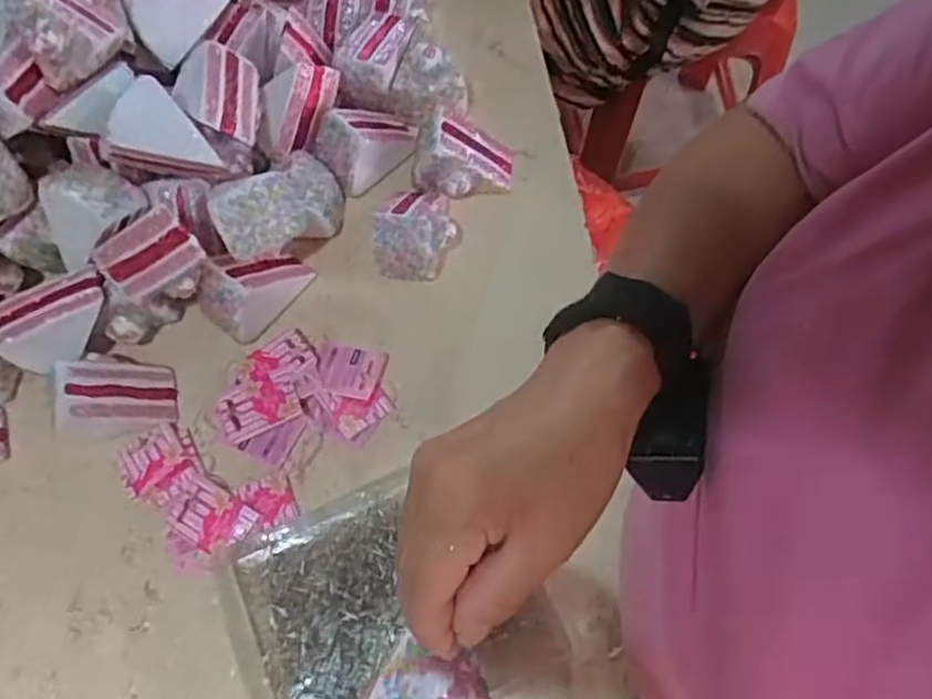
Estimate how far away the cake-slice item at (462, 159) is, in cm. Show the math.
Edges: (413, 160), (512, 159)
True size ≈ 8.9 cm
Apparent size = √((512 − 413)² + (160 − 159)²) = 99 px
Focal length ≈ 730 px
Distance from the camera = focal length × true size / apparent size = 730 × 8.9 / 99 = 65.6 cm
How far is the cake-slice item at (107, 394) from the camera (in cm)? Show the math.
Edges: (53, 395), (177, 391)
True size ≈ 9.7 cm
Apparent size = √((177 − 53)² + (395 − 391)²) = 124 px
Distance from the camera = focal length × true size / apparent size = 730 × 9.7 / 124 = 57.1 cm
